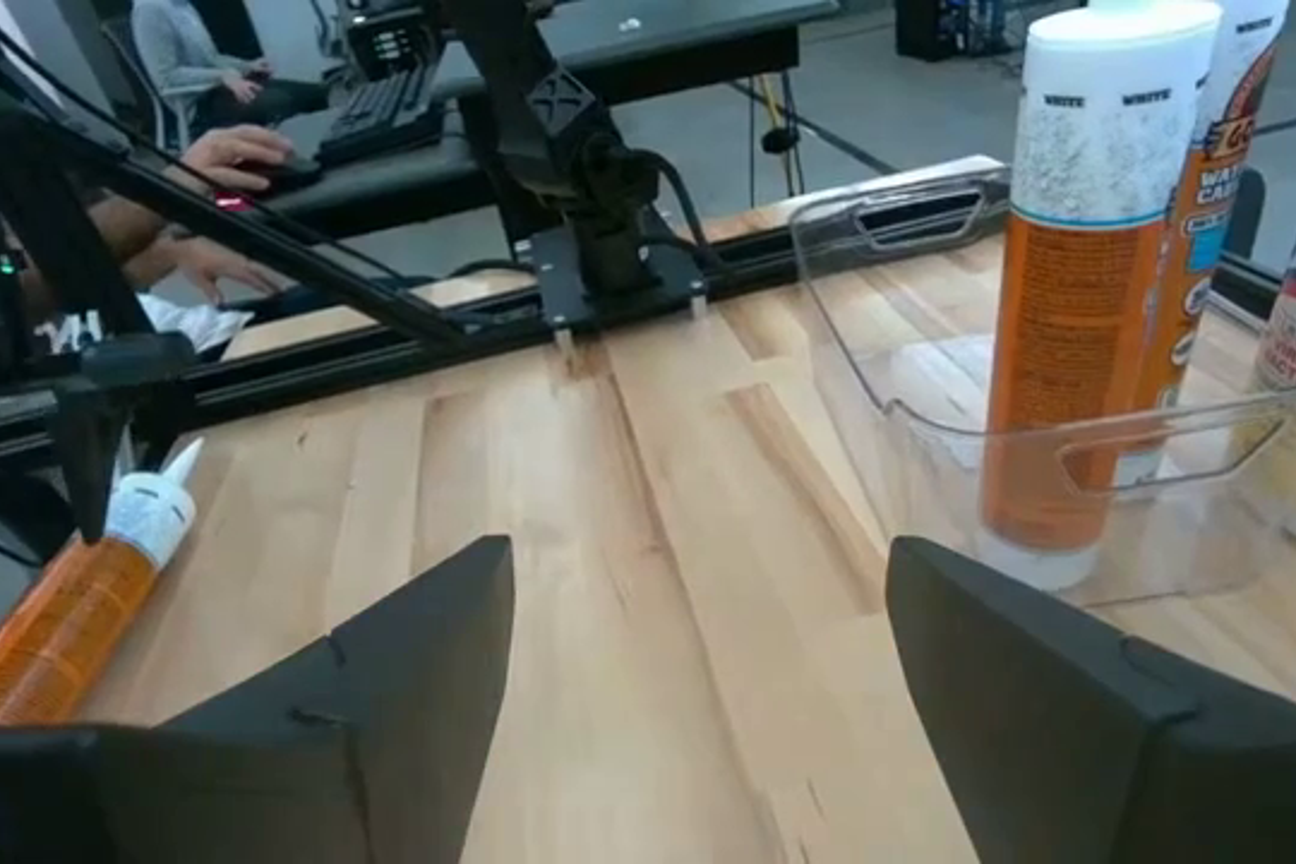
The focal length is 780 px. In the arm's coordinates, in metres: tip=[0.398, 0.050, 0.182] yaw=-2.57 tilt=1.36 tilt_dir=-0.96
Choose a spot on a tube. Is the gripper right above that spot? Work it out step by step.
Tube: pixel (22, 685)
Where the gripper would land: below the image
Error right in the image ≈ -0.318 m
Error up in the image ≈ 0.150 m
Image right, in the arm's axes = (cos(yaw), sin(yaw)) = (cos(-2.57), sin(-2.57)) = (-0.841, -0.541)
Image up, in the arm's axes = (-sin(yaw), cos(yaw)) = (0.541, -0.841)
Move = error right × image right + error up × image up = -0.318 × (-0.841, -0.541) + 0.150 × (0.541, -0.841) = (0.349, 0.046) m
Goal = tip + move = (0.398, 0.050) + (0.349, 0.046) = (0.747, 0.096) m
Distance to move = √(0.349² + 0.046²) = 0.352 m
Lined up (within 0.02 m)? 0.352 ≥ 0.02, so no
